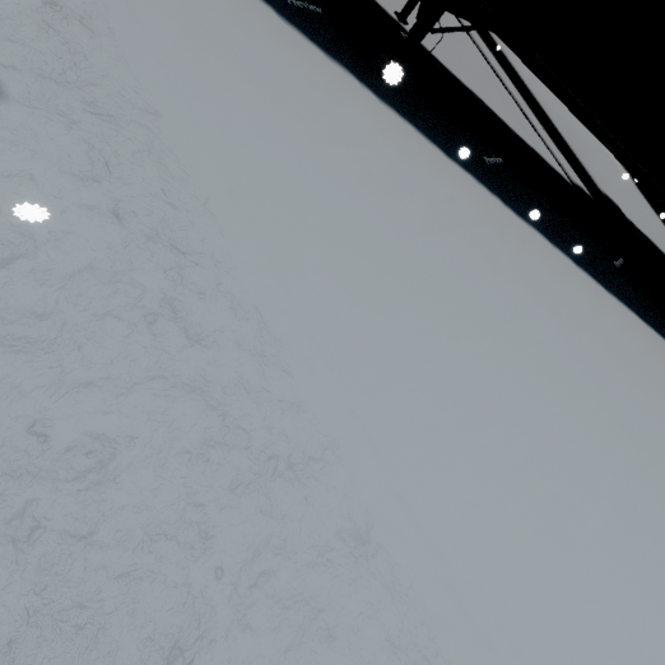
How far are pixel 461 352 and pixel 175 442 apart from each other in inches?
110

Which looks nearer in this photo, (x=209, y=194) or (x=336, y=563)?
(x=336, y=563)

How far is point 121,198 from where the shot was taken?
2407 millimetres

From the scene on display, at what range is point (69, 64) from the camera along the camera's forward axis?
256 centimetres

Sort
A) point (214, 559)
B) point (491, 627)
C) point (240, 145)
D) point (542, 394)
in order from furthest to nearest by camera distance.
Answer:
1. point (542, 394)
2. point (240, 145)
3. point (491, 627)
4. point (214, 559)

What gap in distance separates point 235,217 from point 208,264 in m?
0.58

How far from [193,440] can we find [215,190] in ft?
6.13

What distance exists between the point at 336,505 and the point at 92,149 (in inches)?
104

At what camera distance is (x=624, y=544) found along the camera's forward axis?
4221mm

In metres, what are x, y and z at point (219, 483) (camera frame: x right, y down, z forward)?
(-0.58, 0.77, 2.13)

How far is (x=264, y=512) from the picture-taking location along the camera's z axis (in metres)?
2.21

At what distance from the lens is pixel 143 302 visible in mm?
2244

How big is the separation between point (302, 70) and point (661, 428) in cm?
667

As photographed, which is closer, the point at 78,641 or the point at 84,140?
the point at 78,641

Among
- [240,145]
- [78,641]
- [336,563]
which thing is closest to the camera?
[78,641]

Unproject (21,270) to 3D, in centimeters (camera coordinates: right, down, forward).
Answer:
(-154, -31, 196)

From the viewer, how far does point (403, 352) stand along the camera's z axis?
348 centimetres

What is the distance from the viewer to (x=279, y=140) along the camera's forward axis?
3659 mm

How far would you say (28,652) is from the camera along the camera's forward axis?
4.98 feet

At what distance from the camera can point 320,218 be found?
3.55 metres

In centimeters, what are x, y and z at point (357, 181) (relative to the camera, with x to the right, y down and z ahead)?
(25, -155, 410)

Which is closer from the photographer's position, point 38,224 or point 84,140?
point 38,224

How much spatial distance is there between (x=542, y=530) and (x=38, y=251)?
420 centimetres
